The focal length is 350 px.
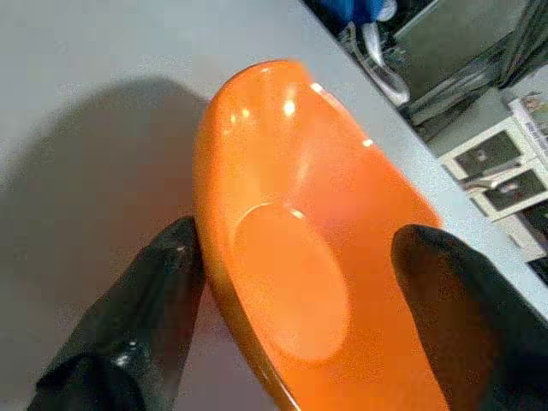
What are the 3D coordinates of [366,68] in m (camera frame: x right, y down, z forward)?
(0.160, -0.244, 0.609)

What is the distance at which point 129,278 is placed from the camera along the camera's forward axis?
6.8 centimetres

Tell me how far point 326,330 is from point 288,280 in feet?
0.098

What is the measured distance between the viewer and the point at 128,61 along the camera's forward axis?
177 mm

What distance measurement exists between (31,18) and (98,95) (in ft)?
0.136

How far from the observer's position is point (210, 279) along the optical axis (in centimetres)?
8.0

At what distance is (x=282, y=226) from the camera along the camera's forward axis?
188 mm

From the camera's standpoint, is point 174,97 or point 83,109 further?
point 174,97

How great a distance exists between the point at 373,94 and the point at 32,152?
0.480 meters

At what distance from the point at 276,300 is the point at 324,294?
0.109 feet

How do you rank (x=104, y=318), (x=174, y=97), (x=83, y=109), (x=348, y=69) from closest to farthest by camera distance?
1. (x=104, y=318)
2. (x=83, y=109)
3. (x=174, y=97)
4. (x=348, y=69)

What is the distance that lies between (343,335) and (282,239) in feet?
0.183

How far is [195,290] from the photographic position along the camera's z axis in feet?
0.268

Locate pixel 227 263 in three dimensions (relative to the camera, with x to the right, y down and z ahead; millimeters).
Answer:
(-11, 13, 82)

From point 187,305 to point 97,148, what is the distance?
9.4cm

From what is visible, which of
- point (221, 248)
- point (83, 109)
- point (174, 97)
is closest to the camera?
point (221, 248)

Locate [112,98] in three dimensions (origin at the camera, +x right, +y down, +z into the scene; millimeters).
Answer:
(-74, -49, 158)

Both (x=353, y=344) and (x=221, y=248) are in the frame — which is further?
(x=353, y=344)

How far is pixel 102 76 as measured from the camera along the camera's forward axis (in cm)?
16.0

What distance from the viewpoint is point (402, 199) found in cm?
20.5

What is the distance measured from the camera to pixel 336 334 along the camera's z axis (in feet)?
0.553

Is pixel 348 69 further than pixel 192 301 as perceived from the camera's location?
Yes

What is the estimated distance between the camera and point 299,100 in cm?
18.2
